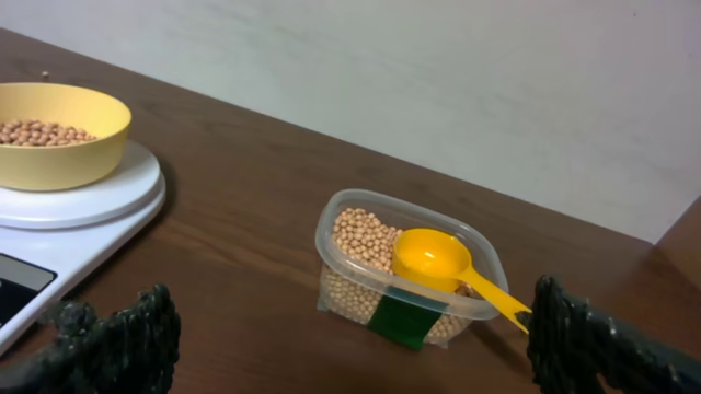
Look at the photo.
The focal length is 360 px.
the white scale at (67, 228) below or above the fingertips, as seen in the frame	Above
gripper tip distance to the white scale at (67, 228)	27.3 centimetres
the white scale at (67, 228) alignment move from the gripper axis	Left by 21.3 centimetres / down by 6.2 centimetres
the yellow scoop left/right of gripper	Right
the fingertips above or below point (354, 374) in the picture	Above
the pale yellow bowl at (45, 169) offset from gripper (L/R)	Left by 21.3 centimetres
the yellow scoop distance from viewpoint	30.7 centimetres
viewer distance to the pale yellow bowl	24.7 centimetres
